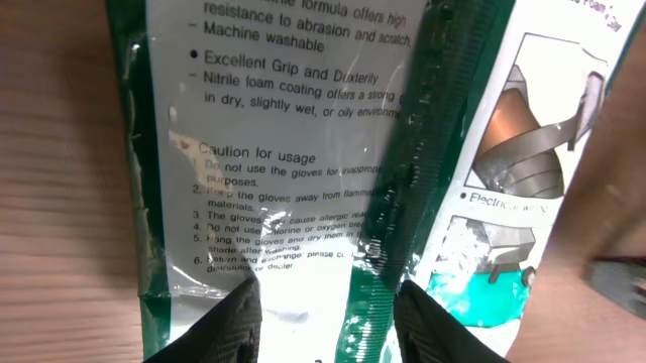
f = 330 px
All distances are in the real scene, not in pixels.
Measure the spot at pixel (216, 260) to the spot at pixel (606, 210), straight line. 14.9 cm
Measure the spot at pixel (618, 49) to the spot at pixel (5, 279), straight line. 18.4 cm
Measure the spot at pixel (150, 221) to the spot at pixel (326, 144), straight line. 5.1 cm
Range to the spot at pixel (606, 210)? 13.0 cm
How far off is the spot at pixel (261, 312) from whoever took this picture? 10.1 cm
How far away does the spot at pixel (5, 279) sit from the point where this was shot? 8.1 cm
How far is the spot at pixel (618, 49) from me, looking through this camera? 10.1 cm
